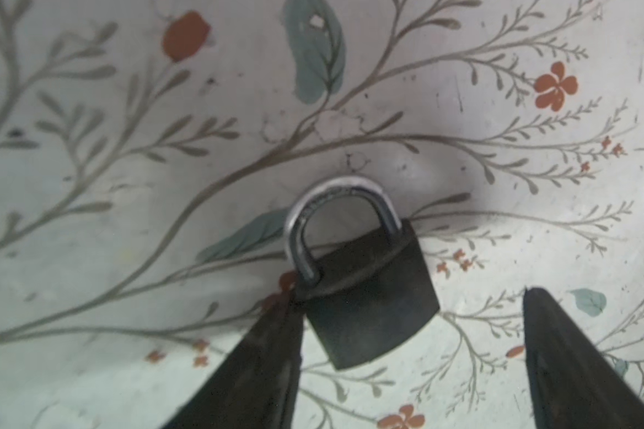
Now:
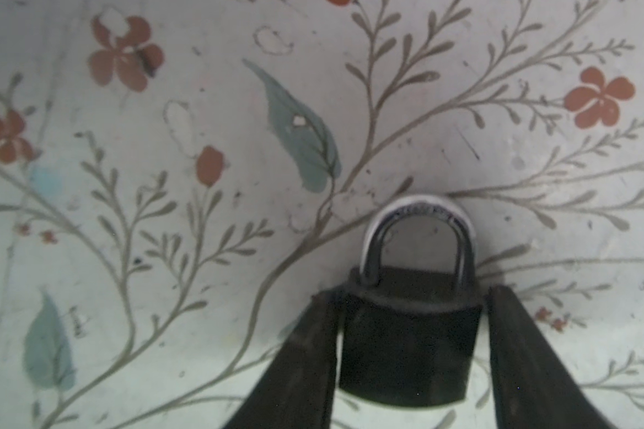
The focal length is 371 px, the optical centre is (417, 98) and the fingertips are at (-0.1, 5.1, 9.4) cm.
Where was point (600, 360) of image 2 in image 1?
[482, 297]
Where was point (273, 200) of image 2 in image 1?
[253, 99]
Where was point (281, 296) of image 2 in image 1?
[219, 211]
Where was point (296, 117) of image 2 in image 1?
[315, 16]
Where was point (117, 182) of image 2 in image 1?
[24, 15]
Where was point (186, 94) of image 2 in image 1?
out of view
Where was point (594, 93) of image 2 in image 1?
[554, 82]
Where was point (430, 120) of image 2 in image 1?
[437, 64]
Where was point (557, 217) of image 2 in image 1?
[497, 175]
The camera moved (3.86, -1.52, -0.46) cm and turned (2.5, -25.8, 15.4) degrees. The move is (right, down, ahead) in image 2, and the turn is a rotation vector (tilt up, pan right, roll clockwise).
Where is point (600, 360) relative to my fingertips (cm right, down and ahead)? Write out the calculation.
Match in image 1: (482, 297)
Lens distortion: small
Without the rotation = (482, 297) rotated by (-2.5, 25.8, -15.4) degrees = (763, 316)
Parallax in x = 763 - 600 = 163 px
Pixels from centre = 763 - 417 = 346 px
Depth = (focal length * move right - pixels from centre * move ahead) / parallax = (371 * 3.86 - 346 * (-0.46)) / 163 = (1432.06 - (-159.16)) / 163 = 1591.22 / 163 = 9.8 cm
Right of the camera ≈ 4.9 cm
Down from the camera ≈ 6.5 cm
Offset = (right, down, depth) - fingertips = (4.9, 6.5, 9.8) - (-0.1, 5.1, 9.4) = (5.0, 1.4, 0.4) cm
Between the fingers? maybe
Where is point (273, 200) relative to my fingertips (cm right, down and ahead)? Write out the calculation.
Match in image 1: (253, 99)
Lens distortion: small
Without the rotation = (253, 99) rotated by (-2.5, 25.8, -15.4) degrees = (435, 133)
Parallax in x = 435 - 273 = 162 px
Pixels from centre = 435 - 417 = 18 px
Depth = (focal length * move right - pixels from centre * move ahead) / parallax = (371 * 3.86 - 18 * (-0.46)) / 162 = (1432.06 - (-8.28)) / 162 = 1440.34 / 162 = 8.9 cm
Right of the camera ≈ -3.4 cm
Down from the camera ≈ 2.3 cm
Offset = (right, down, depth) - fingertips = (-3.4, 2.3, 8.9) - (-0.1, 5.1, 9.4) = (-3.3, -2.8, -0.5) cm
Between the fingers? no
